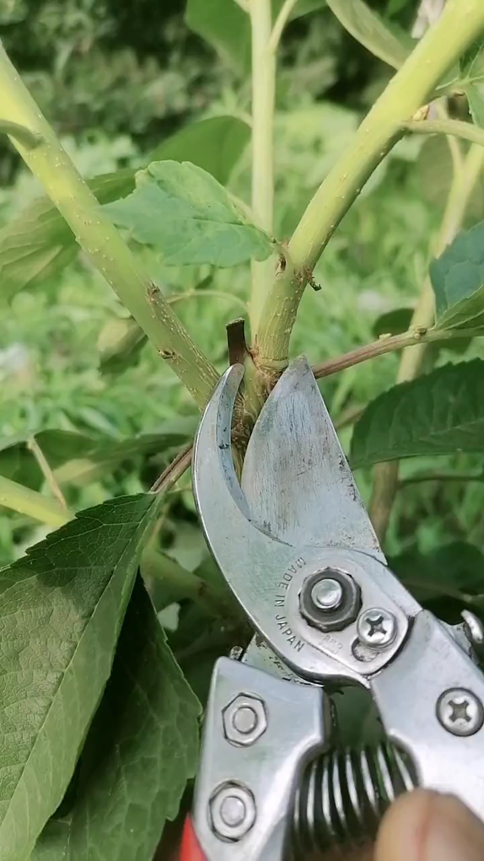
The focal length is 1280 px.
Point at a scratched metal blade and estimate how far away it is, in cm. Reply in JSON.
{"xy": [302, 481], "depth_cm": 23.4}
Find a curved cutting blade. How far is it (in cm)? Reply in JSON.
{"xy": [232, 510], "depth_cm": 22.6}
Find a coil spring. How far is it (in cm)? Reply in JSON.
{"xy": [347, 796], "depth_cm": 21.1}
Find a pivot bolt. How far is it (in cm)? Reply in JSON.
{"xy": [330, 599], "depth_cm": 22.2}
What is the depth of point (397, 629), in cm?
22.0
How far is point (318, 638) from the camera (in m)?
0.223
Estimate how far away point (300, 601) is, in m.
0.225
